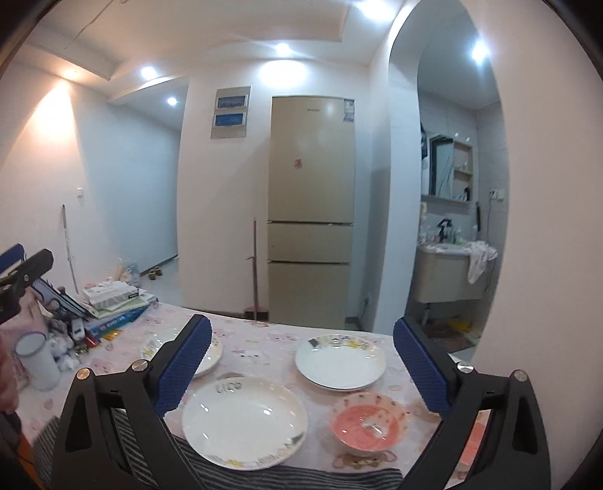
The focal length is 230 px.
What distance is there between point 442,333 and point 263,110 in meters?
2.56

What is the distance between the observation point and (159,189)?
3.13m

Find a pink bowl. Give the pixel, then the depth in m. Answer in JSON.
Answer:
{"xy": [368, 422], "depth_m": 0.295}

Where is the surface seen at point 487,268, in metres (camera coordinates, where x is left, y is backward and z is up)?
(-1.561, -1.459, -0.142)

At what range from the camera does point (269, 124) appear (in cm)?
171.0

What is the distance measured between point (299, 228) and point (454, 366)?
1.33m

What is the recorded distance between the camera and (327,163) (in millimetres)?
1300

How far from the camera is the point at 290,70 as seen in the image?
1.60 m

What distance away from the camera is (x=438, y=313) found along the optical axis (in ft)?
6.66

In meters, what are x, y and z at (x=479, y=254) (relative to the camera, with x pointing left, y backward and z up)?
(-1.376, -1.395, -0.021)

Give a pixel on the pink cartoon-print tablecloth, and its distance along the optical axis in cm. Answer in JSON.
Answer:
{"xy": [245, 352], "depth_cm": 50.2}

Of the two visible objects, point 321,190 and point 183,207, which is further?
point 183,207

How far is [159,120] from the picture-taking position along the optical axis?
2659 mm

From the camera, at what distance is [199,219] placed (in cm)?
186.1

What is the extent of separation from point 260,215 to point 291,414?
1654 millimetres

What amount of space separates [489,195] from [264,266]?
2182 millimetres

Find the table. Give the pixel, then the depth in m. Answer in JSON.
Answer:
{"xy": [264, 339], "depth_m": 0.568}

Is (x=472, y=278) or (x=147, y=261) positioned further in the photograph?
(x=147, y=261)

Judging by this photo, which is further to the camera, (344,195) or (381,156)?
(381,156)

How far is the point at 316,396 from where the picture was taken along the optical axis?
377 millimetres
